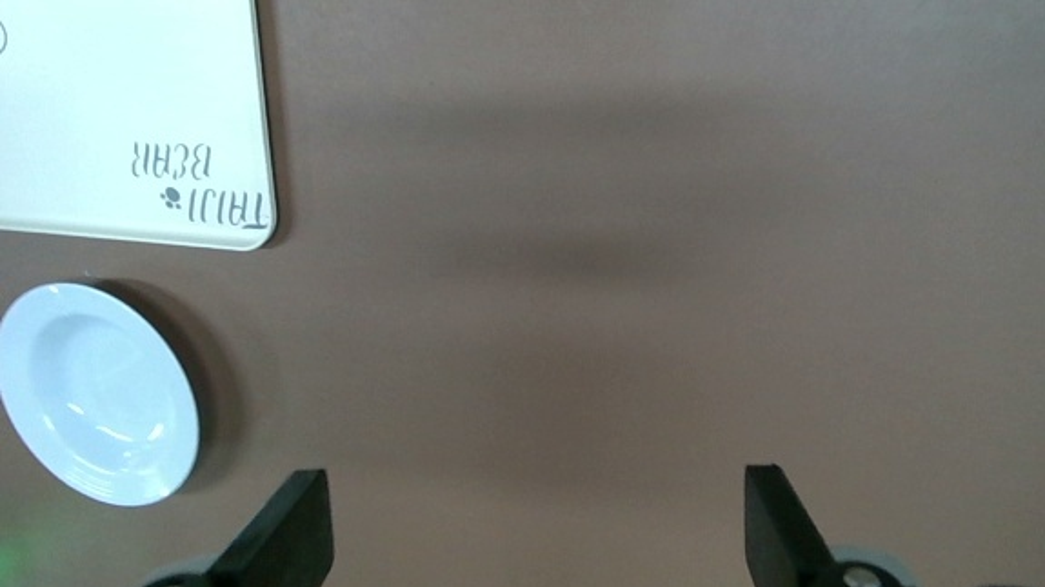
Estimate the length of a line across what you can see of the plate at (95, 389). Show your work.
Physical size: about 22.1 cm
Edges: (10, 307), (183, 481)
Apparent size = sqrt((183 - 10)^2 + (481 - 307)^2) = 245 px
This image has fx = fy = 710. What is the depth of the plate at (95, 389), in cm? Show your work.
Distance = focal length * physical size / apparent size = 710 * 22.1 / 245 = 64.0 cm
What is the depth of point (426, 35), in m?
0.505
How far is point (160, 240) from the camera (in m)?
0.598
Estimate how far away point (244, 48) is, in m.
0.539
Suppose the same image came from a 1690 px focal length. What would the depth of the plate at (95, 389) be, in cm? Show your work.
Distance = focal length * physical size / apparent size = 1690 * 22.1 / 245 = 152.4 cm
